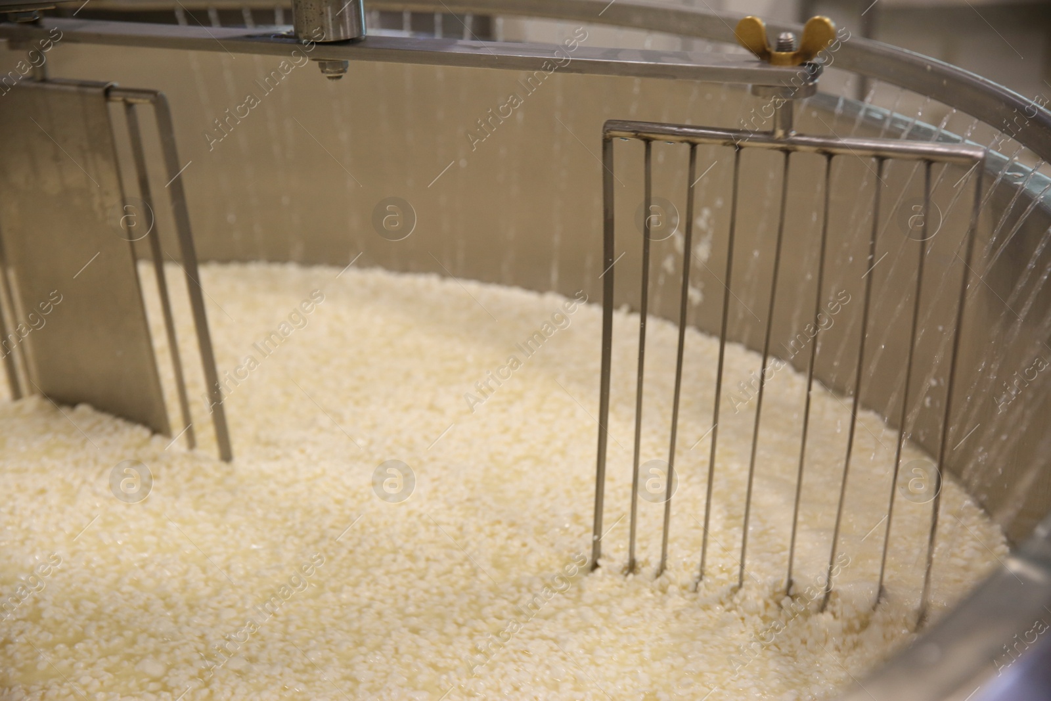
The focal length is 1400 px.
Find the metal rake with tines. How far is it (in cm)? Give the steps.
Position in the image: (785, 147)
Endpoints: (739, 585), (810, 21)
Apparent size = √((810 - 739)² + (585 - 21)²) = 568 px
True size ≈ 38.3 cm
Distance = focal length × true size / apparent size = 1400 × 38.3 / 568 = 94.4 cm
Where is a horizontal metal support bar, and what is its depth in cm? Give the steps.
Position in the image: (798, 142)
Endpoints: (602, 129), (984, 154)
Apparent size = √((984 - 602)² + (154 - 129)²) = 383 px
True size ≈ 25.2 cm
Distance = focal length × true size / apparent size = 1400 × 25.2 / 383 = 92.1 cm
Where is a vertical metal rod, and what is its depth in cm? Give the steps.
Position in the image: (948, 399)
Endpoints: (919, 627), (983, 159)
Apparent size = √((983 - 919)² + (627 - 159)²) = 472 px
True size ≈ 31.1 cm
Distance = focal length × true size / apparent size = 1400 × 31.1 / 472 = 92.2 cm
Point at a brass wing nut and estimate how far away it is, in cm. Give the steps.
Position in the image: (788, 58)
Endpoints: (737, 40), (835, 39)
Apparent size = √((835 - 737)² + (40 - 39)²) = 98 px
True size ≈ 6.7 cm
Distance = focal length × true size / apparent size = 1400 × 6.7 / 98 = 95.7 cm
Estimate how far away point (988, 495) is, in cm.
114.3
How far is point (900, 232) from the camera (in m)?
1.194
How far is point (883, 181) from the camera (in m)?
1.223
